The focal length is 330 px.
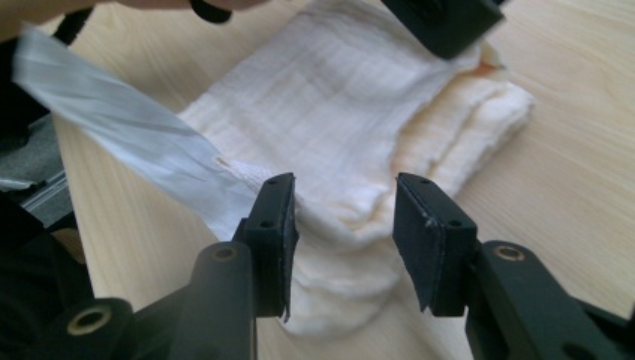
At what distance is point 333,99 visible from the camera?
6.90 inches

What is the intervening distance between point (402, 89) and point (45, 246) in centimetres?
31.1

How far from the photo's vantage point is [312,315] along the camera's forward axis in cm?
12.4

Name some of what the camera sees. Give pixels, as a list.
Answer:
- pale label (113, 113)

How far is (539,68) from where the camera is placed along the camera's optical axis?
0.539ft

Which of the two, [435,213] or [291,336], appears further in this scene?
[291,336]

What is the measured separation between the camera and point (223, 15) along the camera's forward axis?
0.187 meters

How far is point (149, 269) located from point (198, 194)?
4.2cm

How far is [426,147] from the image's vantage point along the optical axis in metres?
0.140

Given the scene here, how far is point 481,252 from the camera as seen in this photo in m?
0.066

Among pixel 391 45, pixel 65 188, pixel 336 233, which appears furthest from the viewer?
pixel 65 188

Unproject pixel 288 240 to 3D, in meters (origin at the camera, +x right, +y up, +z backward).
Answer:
(-0.007, -0.014, -0.076)

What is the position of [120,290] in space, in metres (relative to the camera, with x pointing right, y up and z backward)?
(-0.090, -0.051, -0.149)

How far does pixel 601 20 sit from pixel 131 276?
10.74 inches

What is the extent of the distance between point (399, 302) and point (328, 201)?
0.045 meters

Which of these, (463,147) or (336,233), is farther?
(463,147)

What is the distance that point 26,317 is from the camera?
0.682 feet

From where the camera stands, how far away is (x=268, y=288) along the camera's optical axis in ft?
0.235
